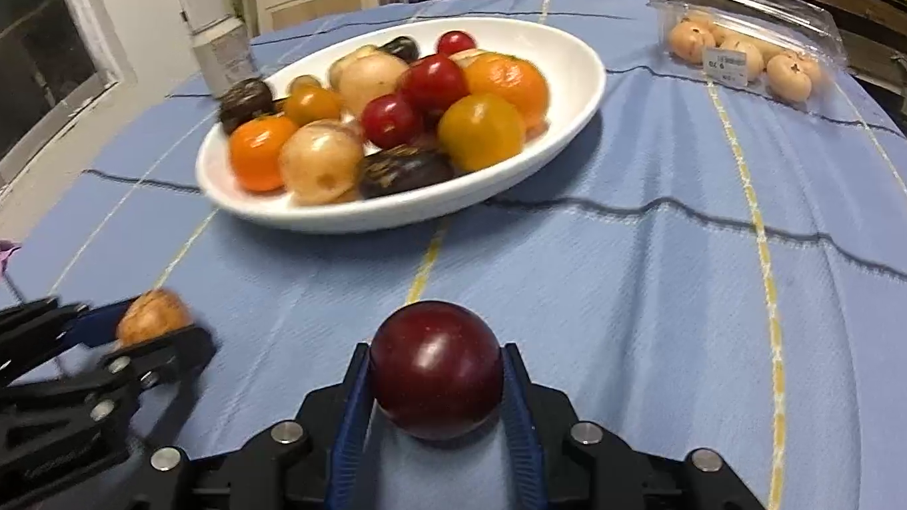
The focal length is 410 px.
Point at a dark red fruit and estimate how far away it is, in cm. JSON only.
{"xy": [435, 355], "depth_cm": 10.1}
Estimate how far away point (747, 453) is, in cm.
9.4
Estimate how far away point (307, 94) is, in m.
0.233
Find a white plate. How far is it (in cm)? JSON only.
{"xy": [572, 70], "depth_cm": 22.6}
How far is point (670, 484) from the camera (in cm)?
6.3
